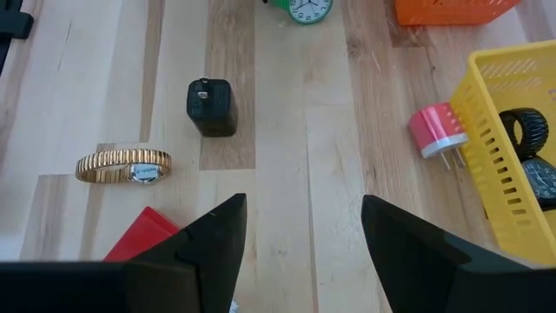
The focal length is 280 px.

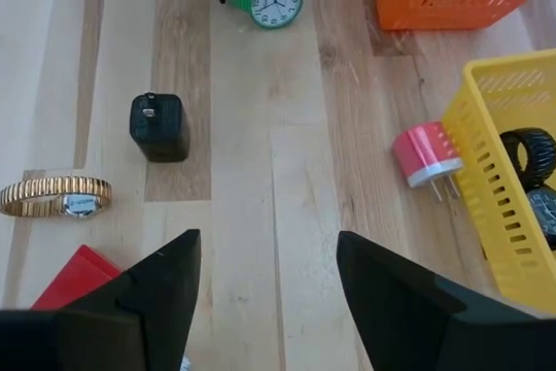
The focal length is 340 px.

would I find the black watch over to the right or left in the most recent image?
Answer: right
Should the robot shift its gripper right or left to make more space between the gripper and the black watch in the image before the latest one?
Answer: left
